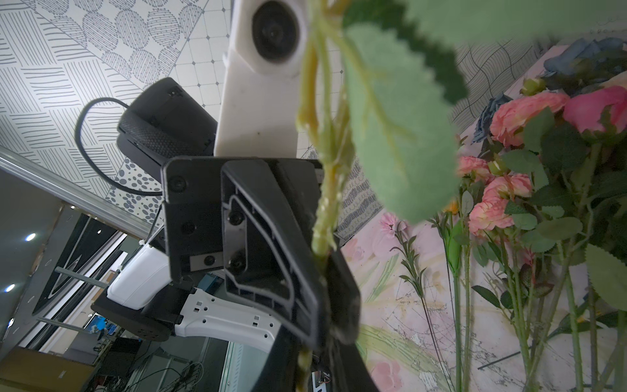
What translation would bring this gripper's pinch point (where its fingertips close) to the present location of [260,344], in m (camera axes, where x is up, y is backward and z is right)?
(-0.204, -0.296, -0.091)

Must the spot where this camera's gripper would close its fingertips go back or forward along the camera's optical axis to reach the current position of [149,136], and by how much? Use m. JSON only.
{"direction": "forward", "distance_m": 0.061}

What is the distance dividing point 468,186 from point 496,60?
13.22 inches

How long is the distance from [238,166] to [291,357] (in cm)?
7.2

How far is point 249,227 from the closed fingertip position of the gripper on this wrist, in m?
0.05

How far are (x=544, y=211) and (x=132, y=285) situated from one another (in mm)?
533

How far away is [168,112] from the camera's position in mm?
158

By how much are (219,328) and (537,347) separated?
46.0 centimetres

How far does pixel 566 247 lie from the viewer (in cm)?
25.0

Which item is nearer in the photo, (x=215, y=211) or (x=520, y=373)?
(x=215, y=211)

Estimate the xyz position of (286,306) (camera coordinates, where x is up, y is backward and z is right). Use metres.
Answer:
(-0.036, -0.073, -0.008)

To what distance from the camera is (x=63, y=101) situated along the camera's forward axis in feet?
1.60

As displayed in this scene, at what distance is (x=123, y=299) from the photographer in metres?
0.31

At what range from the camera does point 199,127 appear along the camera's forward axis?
0.557 ft

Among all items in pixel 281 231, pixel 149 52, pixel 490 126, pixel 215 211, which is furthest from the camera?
pixel 149 52

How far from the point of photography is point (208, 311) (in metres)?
0.40

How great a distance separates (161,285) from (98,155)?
0.47 meters

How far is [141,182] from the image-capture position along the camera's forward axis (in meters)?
0.59

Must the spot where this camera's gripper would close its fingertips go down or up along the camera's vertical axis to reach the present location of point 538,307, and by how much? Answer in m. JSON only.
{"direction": "down", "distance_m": 0.092}

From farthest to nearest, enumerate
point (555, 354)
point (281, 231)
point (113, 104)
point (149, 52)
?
point (113, 104)
point (149, 52)
point (555, 354)
point (281, 231)

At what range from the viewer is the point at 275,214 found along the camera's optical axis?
0.08 meters

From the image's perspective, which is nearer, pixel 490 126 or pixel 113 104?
pixel 490 126

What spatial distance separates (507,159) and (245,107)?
362mm

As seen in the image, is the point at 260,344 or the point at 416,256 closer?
the point at 260,344

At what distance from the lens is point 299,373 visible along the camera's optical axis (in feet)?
0.22

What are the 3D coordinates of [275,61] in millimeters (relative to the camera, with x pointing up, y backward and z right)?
(57, -102, -16)

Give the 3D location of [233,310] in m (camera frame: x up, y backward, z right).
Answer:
(-0.210, -0.417, -0.146)
